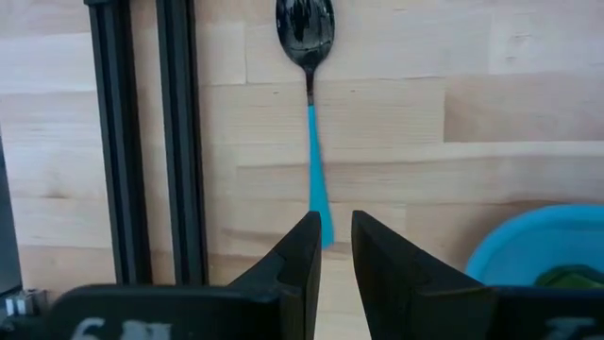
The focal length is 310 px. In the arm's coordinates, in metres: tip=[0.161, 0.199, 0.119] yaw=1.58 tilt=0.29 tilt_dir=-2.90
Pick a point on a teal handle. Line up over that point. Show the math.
Teal handle: at (319, 202)
Going straight down, the gripper lands at: (329, 186)
Offset right in the picture ≈ -0.008 m
Offset up in the picture ≈ -0.012 m
Picture right, in the arm's axes = (cos(yaw), sin(yaw)) = (cos(1.58), sin(1.58)) = (-0.009, 1.000)
Picture up, in the arm's axes = (-sin(yaw), cos(yaw)) = (-1.000, -0.009)
Move = offset right · picture right + offset up · picture up = -0.008 · (-0.009, 1.000) + (-0.012) · (-1.000, -0.009) = (0.012, -0.008) m
New position = tip + move = (0.161, 0.199) + (0.012, -0.008) = (0.173, 0.191) m
Distance to move = √(0.012² + (-0.008)²) = 0.014 m
Lined up before moving (within 0.02 m)? 0.014 < 0.02, so yes
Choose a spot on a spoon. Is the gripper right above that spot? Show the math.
Spoon: at (305, 15)
Going straight down, the gripper lands at: (329, 186)
Offset right in the picture ≈ -0.017 m
Offset up in the picture ≈ 0.122 m
Picture right, in the arm's axes = (cos(yaw), sin(yaw)) = (cos(1.58), sin(1.58)) = (-0.009, 1.000)
Picture up, in the arm's axes = (-sin(yaw), cos(yaw)) = (-1.000, -0.009)
Move = offset right · picture right + offset up · picture up = -0.017 · (-0.009, 1.000) + 0.122 · (-1.000, -0.009) = (-0.122, -0.018) m
New position = tip + move = (0.161, 0.199) + (-0.122, -0.018) = (0.039, 0.181) m
Distance to move = √((-0.122)² + (-0.018)²) = 0.123 m
Lined up (within 0.02 m)? 0.123 ≥ 0.02, so no
